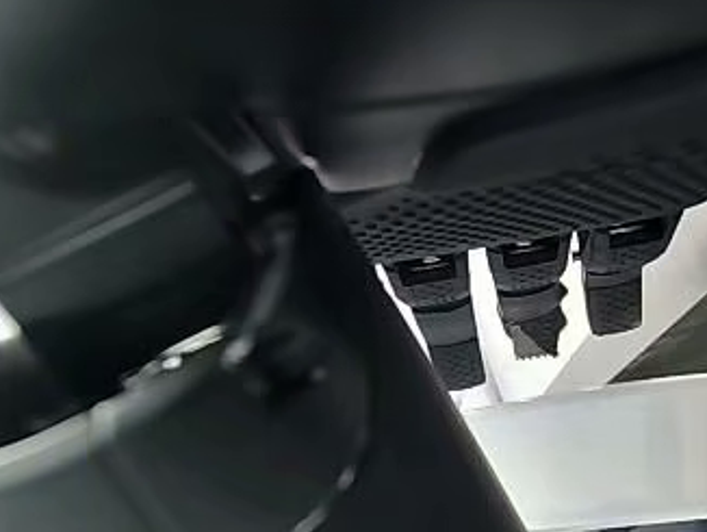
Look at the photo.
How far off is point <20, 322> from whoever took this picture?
Maybe 6.0cm.
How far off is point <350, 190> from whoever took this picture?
Maybe 7.2cm.
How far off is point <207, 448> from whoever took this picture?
Maybe 5.1cm.
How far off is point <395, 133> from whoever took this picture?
Maybe 6.5cm.
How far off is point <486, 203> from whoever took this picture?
Maybe 8.0cm.
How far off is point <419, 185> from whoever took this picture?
Maybe 7.4cm.
